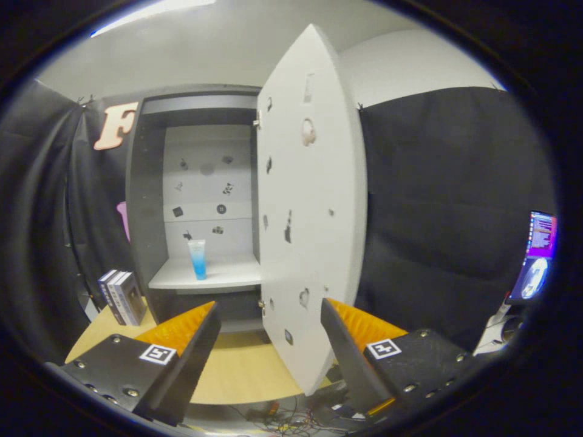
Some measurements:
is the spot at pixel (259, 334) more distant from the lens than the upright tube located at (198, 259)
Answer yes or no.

Yes.

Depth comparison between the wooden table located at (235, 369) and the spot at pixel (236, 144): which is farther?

spot at pixel (236, 144)

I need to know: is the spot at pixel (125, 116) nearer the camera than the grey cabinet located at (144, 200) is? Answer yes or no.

No.

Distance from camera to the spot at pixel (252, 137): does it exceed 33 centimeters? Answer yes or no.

Yes.

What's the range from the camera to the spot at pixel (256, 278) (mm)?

552

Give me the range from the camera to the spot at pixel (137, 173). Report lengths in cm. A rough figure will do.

42

